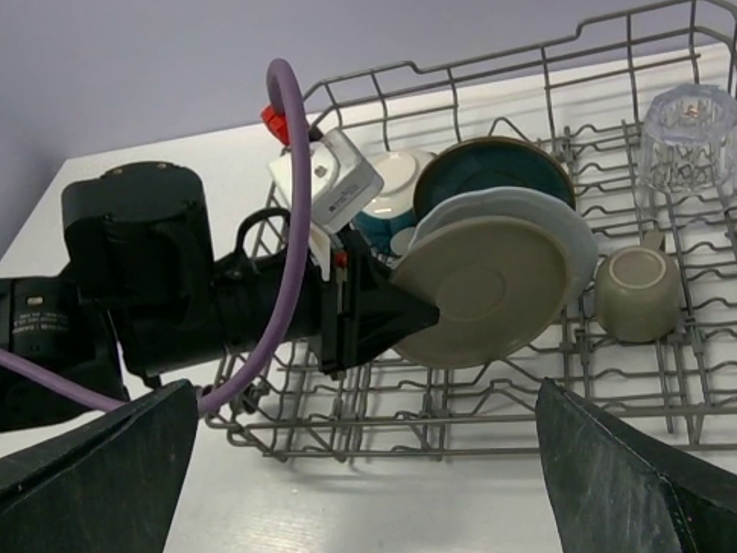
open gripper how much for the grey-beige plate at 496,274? 112mm
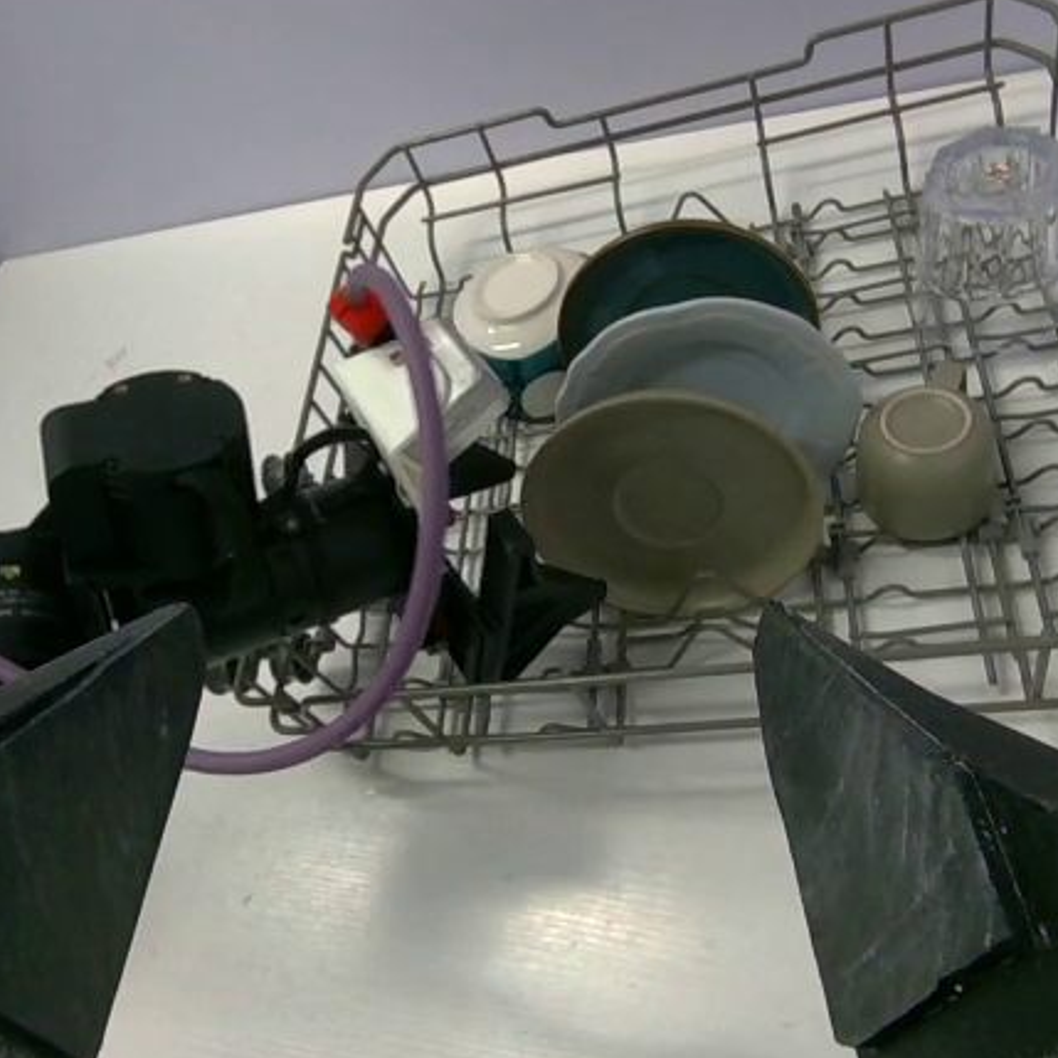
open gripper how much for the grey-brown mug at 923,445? 65mm
